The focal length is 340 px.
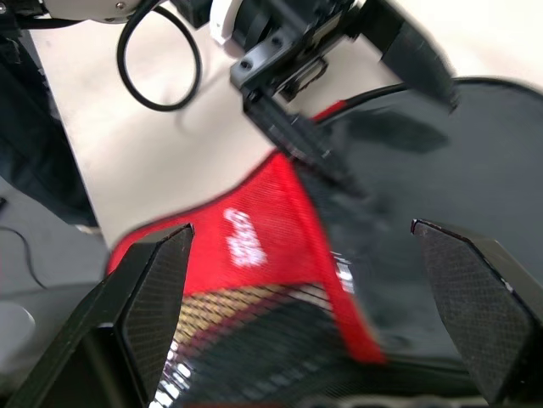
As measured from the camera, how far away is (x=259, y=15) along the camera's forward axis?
169 millimetres

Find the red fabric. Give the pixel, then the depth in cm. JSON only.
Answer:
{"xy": [254, 243], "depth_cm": 17.3}

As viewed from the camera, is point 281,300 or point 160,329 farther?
point 281,300

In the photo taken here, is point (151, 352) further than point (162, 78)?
No

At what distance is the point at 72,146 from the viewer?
25.2 centimetres

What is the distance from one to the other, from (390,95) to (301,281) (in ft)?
0.403

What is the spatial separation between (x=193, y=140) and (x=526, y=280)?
0.672ft

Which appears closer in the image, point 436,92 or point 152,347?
point 152,347

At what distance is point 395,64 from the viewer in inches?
7.20

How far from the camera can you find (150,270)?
0.070 meters

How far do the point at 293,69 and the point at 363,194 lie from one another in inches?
2.96

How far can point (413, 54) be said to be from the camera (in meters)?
0.174

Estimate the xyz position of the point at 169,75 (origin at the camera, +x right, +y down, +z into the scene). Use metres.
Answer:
(-0.077, -0.102, 0.264)

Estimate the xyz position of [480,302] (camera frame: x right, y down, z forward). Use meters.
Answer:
(0.046, 0.021, 0.072)

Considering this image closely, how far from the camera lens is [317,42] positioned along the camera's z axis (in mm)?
172

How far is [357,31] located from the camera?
187 mm

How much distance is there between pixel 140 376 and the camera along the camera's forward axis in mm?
64

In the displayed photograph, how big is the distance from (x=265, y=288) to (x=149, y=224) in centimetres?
9.3
